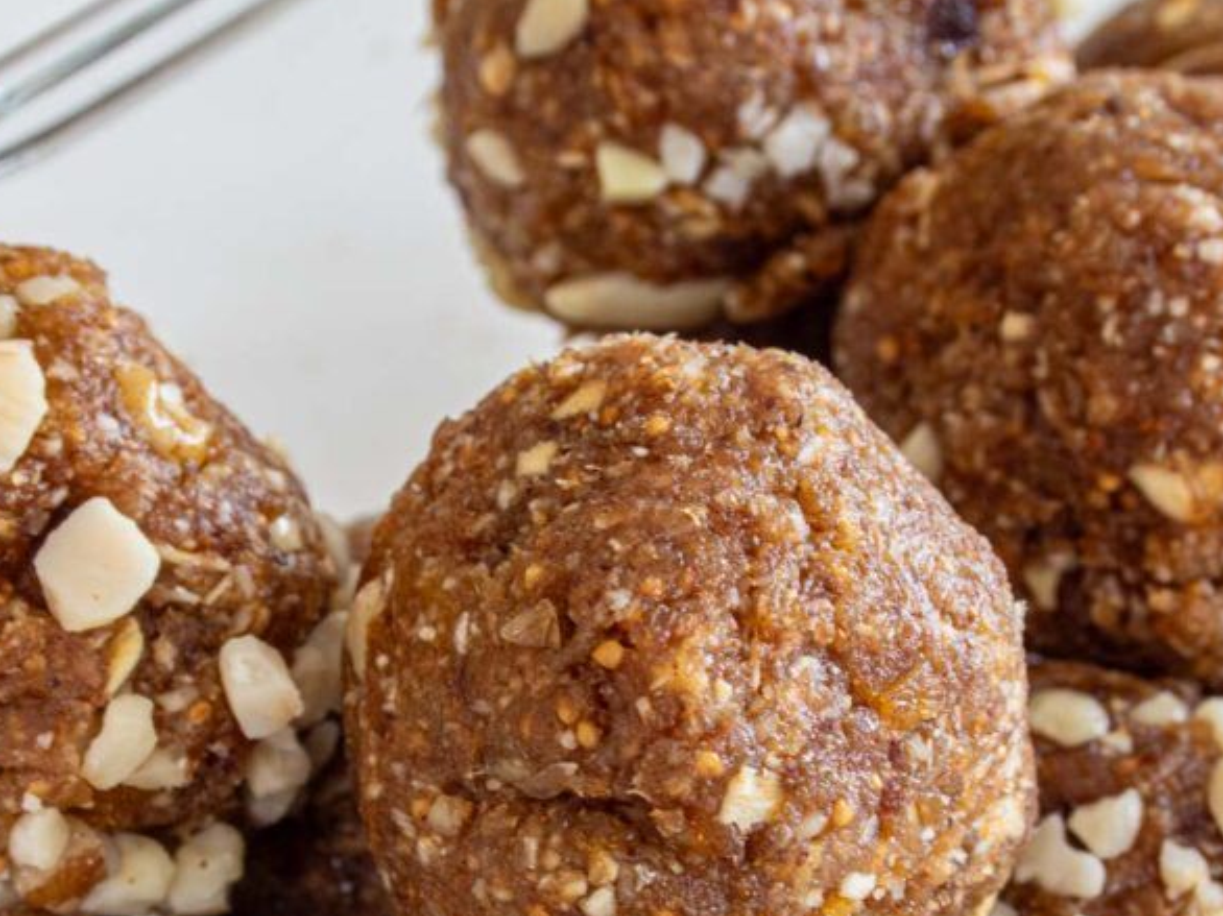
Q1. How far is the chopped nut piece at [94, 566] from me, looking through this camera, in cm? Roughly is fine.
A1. 20 centimetres.

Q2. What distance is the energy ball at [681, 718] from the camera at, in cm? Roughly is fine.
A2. 19 centimetres.

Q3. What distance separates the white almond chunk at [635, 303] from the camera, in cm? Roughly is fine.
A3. 24 centimetres.

